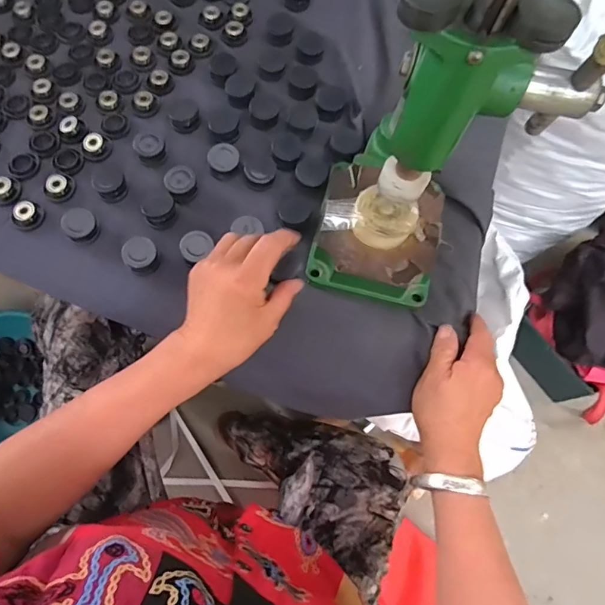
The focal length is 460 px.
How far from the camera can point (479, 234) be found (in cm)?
50.4

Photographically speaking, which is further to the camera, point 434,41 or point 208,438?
point 208,438

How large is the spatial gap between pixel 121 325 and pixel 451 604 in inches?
15.15

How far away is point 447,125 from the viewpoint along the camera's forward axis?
328 millimetres

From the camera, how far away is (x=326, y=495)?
45.4cm

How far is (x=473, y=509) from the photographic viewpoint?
37.2 centimetres

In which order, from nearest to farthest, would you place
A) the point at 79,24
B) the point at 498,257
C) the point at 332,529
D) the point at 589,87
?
the point at 589,87 < the point at 332,529 < the point at 79,24 < the point at 498,257

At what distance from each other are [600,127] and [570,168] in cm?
7.2

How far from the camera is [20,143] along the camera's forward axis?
0.48 m

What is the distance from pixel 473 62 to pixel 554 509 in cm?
85.5

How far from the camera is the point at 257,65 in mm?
553

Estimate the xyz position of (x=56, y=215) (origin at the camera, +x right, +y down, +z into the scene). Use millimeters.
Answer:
(-250, -88, 435)

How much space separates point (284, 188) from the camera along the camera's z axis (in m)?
0.50

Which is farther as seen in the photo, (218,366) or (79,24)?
(79,24)

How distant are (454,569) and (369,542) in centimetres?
9.5

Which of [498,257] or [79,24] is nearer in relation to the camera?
[79,24]

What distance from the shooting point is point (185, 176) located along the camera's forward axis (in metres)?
0.47

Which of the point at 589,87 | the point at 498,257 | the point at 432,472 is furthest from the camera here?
the point at 498,257

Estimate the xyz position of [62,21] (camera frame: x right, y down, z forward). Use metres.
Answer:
(-0.311, -0.361, 0.565)

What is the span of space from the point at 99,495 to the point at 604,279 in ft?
2.69

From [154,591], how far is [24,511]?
13.2cm

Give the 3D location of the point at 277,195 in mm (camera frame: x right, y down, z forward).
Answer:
(-30, -113, 492)

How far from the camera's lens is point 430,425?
1.312 feet
